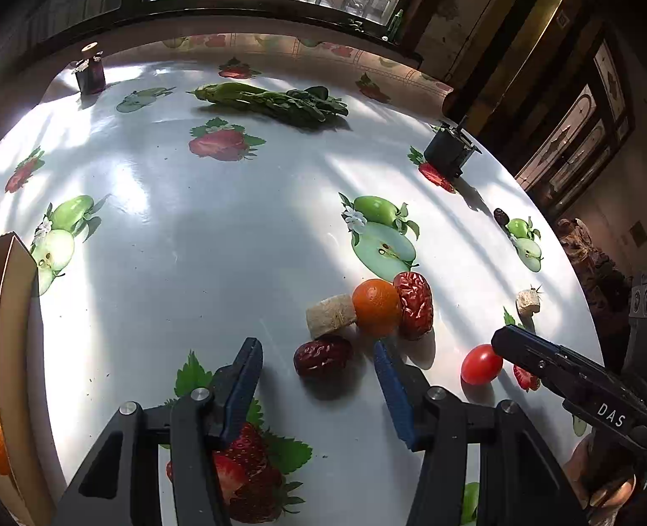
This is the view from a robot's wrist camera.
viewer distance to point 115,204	146 mm
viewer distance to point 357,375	138 mm
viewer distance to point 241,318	136 mm
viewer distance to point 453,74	986 mm
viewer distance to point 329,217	199 mm
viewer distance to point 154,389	99 mm
